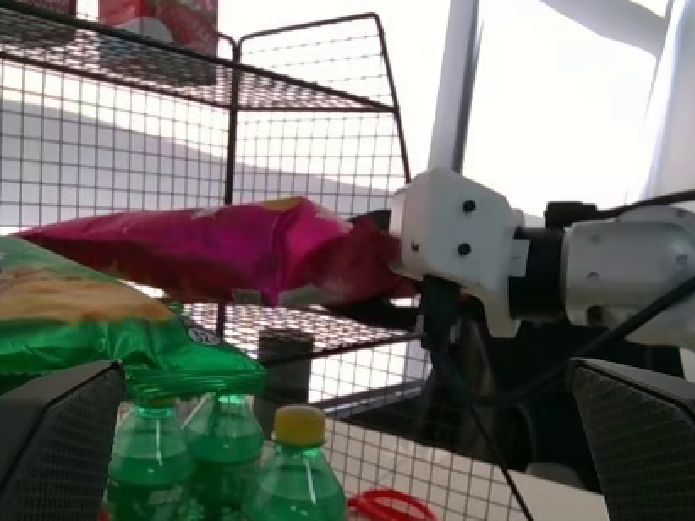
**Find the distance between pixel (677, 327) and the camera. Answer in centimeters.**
30.8 cm

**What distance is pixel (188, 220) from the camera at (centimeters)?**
32.9 cm

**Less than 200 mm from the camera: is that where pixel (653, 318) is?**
Nope

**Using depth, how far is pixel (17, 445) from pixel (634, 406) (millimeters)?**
75 mm

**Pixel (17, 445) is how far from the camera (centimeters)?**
6.5 cm

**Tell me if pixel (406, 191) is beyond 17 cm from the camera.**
Yep

